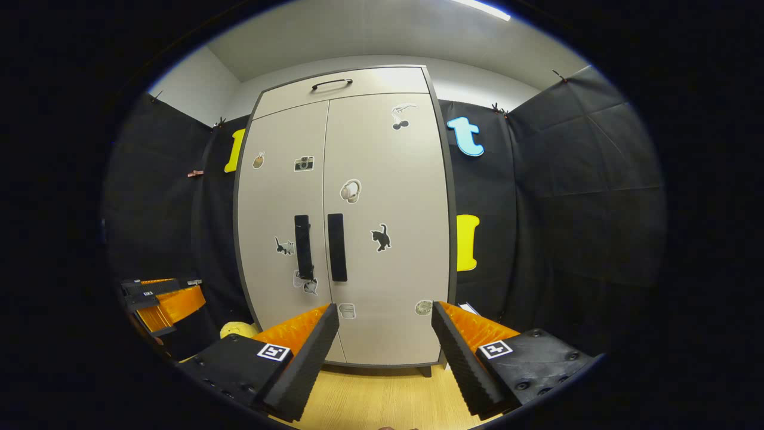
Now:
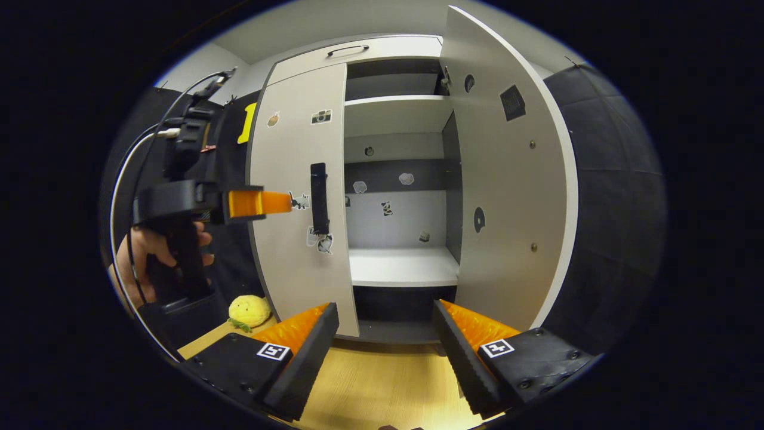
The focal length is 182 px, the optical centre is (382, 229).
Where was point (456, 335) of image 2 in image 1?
on the gripper
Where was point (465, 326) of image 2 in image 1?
on the gripper
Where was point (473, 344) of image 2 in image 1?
on the gripper
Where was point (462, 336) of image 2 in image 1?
on the gripper
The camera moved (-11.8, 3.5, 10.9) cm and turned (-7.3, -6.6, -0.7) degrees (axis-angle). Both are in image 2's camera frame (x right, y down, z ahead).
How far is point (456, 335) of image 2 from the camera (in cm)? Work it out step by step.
Match in image 1: it moves with the camera, so can't triangulate
Depth by eye ≈ 8.1 cm
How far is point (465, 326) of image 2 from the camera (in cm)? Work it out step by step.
Match in image 1: it moves with the camera, so can't triangulate
Depth by eye ≈ 8.9 cm
